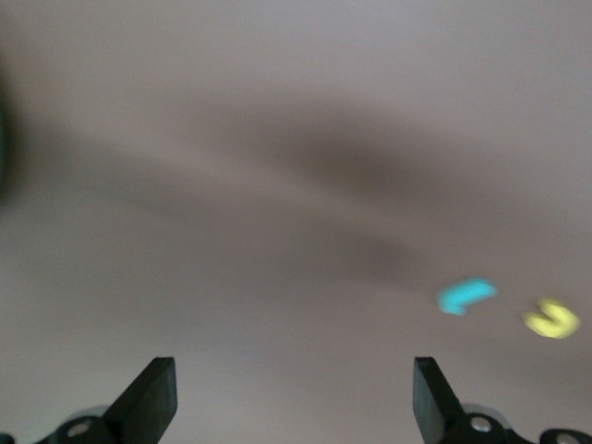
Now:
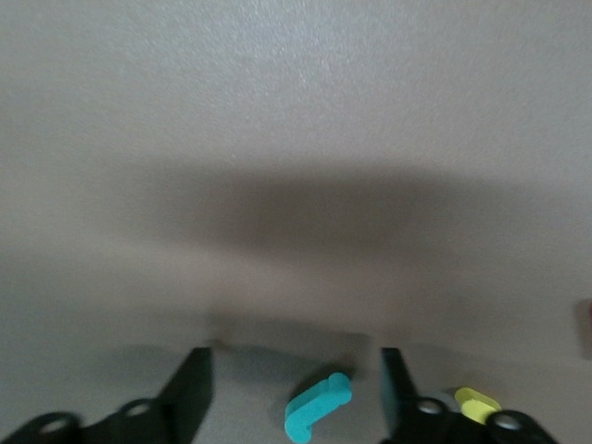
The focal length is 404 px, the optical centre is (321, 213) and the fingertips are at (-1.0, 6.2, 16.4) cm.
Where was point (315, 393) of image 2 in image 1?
[469, 285]
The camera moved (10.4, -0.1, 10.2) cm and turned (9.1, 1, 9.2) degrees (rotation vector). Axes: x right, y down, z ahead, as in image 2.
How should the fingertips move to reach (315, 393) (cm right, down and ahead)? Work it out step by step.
In image 1: (469, 285)
Lens distortion: small
With the camera's turn undone = (469, 285) rotated by (-9.1, -1, -9.2) degrees = (482, 327)
Shift in x = 482 - 315 = 167 px
Pixels from centre = 482 - 321 = 161 px
Depth = (focal length × move right - pixels from centre × move ahead) / shift = (404 × 10.4 - 161 × 10.2) / 167 = (4201.6 - 1642.2) / 167 = 2559.4 / 167 = 15.3 cm
Right of the camera = (x - centre x) × depth / focal length = (315 - 321) × 15.3 / 404 = -0.2 cm
Down from the camera = (y - centre y) × depth / focal length = (393 - 213) × 15.3 / 404 = 6.8 cm
From the fingertips = (right, down, depth) - fingertips = (-0.2, 6.8, 15.3) - (-1.0, 6.2, 16.4) = (0.8, 0.6, -1.1) cm
Between the fingers? yes
